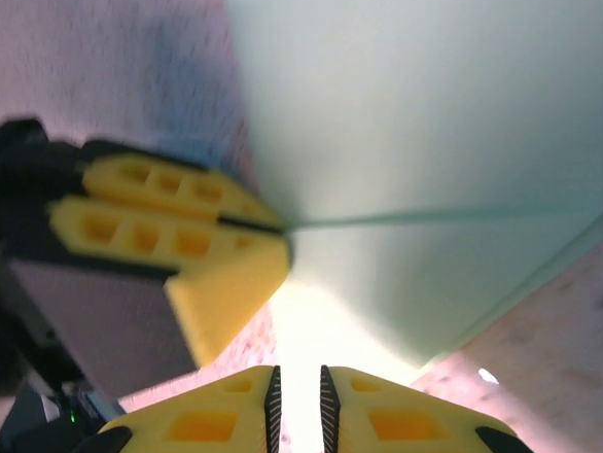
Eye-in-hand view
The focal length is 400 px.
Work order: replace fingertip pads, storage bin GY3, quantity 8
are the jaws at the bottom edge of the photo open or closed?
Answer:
They are open, with a gap between them.
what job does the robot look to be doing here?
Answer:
It looks to be handling or folding a pale, thin sheet.
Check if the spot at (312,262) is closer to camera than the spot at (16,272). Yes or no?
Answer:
no
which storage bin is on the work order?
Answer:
The storage bin is GY3.
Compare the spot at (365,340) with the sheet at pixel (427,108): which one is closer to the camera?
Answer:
the sheet at pixel (427,108)
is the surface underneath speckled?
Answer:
Yes, it's speckled.
